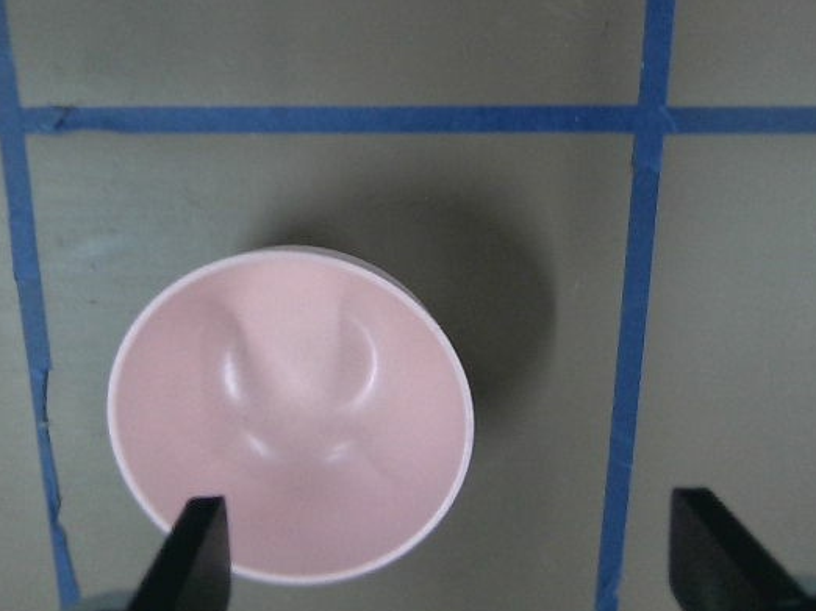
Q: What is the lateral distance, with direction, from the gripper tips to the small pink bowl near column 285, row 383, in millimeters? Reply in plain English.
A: The lateral offset of the small pink bowl near column 285, row 383 from the gripper fingertips is 55 mm to the left.
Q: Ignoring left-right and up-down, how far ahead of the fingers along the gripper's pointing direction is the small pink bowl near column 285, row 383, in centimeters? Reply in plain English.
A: Measured along the approach axis, the fingertips are short of the small pink bowl near column 285, row 383 by 12.8 cm.
